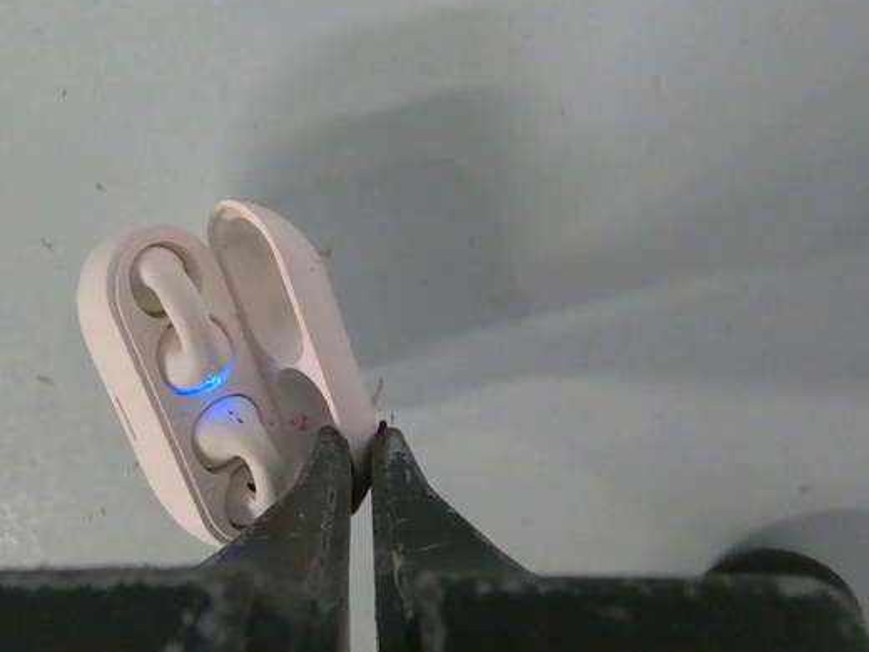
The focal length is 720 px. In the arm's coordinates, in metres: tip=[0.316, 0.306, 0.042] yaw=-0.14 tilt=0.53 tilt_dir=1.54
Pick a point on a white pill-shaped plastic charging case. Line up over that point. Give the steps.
White pill-shaped plastic charging case: pixel (211, 318)
Going straight down, the gripper lands at: (372, 392)
Offset right in the image ≈ -0.027 m
Offset up in the image ≈ 0.028 m
Image right, in the arm's axes = (cos(yaw), sin(yaw)) = (cos(-0.14), sin(-0.14)) = (0.990, -0.140)
Image up, in the arm's axes = (-sin(yaw), cos(yaw)) = (0.140, 0.990)
Move = offset right · image right + offset up · image up = -0.027 · (0.990, -0.140) + 0.028 · (0.140, 0.990) = (-0.023, 0.032) m
Target = tip + move = (0.316, 0.306) + (-0.023, 0.032) = (0.293, 0.338) m
Distance to move = √((-0.023)² + 0.032²) = 0.039 m
Lined up before moving (within 0.02 m)? 0.039 ≥ 0.02, so no
